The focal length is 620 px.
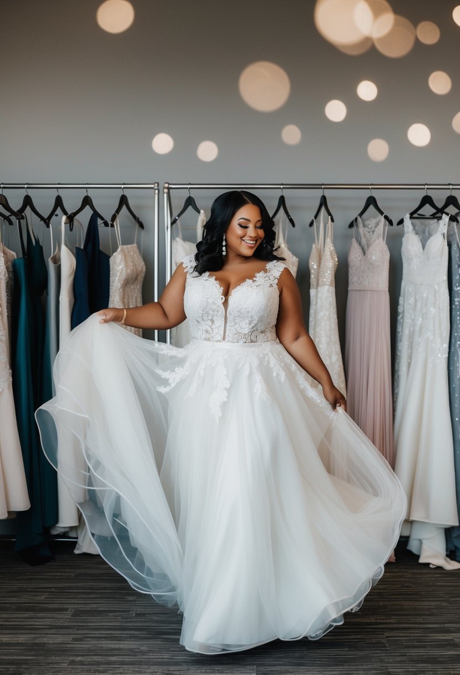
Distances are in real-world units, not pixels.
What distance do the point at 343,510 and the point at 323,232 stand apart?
76.6 inches

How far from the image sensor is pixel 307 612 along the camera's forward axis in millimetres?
2232

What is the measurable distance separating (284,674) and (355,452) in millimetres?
899

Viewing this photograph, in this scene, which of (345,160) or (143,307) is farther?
(345,160)

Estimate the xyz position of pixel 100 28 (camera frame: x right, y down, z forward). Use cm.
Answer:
(-80, -192, 385)

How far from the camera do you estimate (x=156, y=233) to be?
3.42 m

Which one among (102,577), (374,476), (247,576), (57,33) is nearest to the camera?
(247,576)

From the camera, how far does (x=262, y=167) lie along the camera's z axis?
12.9 ft

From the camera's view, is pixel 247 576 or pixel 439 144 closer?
pixel 247 576

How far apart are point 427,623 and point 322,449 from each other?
2.79 feet

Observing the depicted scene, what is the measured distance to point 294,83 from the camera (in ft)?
12.8

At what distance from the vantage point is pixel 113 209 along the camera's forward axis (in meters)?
3.91

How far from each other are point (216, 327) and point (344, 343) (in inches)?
57.7

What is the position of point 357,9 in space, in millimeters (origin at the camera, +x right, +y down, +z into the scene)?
(810, -2080, 3928)

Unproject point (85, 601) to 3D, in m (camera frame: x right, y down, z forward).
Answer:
(-0.66, 1.21, 2.84)

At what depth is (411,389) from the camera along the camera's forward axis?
347 cm

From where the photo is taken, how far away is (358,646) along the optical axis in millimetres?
2434

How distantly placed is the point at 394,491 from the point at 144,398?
44.2 inches

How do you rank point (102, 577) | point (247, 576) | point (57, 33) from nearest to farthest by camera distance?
point (247, 576) < point (102, 577) < point (57, 33)

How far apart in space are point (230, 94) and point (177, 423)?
2306mm

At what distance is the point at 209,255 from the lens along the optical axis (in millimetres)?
2787

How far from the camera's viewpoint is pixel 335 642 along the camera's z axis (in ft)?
8.10

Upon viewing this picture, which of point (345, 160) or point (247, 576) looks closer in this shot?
point (247, 576)
